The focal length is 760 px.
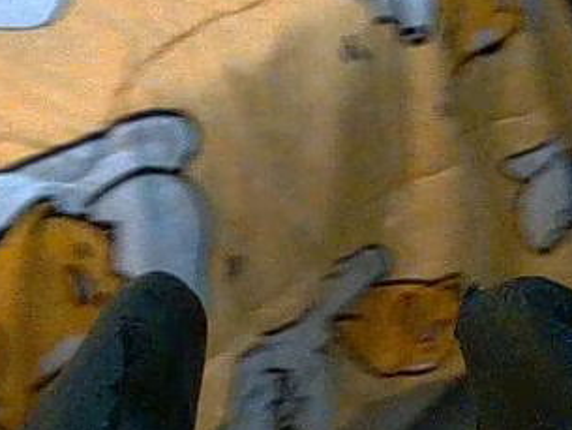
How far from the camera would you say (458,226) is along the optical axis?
717 mm

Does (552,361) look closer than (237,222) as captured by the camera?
Yes

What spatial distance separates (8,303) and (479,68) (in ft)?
1.57

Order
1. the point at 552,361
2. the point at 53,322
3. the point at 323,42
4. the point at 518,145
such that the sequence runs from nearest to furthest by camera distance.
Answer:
the point at 552,361
the point at 53,322
the point at 323,42
the point at 518,145

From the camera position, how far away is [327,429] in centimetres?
71.7

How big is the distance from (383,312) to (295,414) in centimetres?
13.1

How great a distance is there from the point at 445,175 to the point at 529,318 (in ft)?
2.10

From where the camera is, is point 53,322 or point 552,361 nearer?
point 552,361

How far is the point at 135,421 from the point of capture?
71mm

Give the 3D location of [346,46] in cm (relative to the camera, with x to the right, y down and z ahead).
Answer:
(4.9, -13.8, 63.7)

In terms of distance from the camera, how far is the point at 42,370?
508mm

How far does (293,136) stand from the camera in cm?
60.0

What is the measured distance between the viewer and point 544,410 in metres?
0.07

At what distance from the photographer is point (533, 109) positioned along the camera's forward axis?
30.71 inches

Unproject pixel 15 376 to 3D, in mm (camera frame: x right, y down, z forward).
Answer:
(-179, 107, 498)

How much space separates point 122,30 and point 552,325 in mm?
580

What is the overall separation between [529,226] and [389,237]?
0.649ft

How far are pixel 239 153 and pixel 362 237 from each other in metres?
0.17

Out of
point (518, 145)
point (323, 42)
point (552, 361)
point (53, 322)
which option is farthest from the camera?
point (518, 145)

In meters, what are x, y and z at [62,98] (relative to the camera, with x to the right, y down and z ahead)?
(-0.159, -0.082, 0.545)

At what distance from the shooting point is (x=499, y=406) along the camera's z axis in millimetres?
89

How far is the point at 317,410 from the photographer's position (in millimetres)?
697

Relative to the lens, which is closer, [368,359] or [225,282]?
[225,282]
